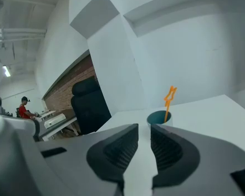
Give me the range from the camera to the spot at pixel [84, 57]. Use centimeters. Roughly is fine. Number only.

94

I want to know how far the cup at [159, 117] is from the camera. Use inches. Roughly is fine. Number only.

11

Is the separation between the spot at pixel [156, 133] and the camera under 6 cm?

Nope

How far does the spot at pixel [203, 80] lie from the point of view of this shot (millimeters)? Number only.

437

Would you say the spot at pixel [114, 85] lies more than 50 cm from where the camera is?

Yep

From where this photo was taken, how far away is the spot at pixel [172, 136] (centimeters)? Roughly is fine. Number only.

7

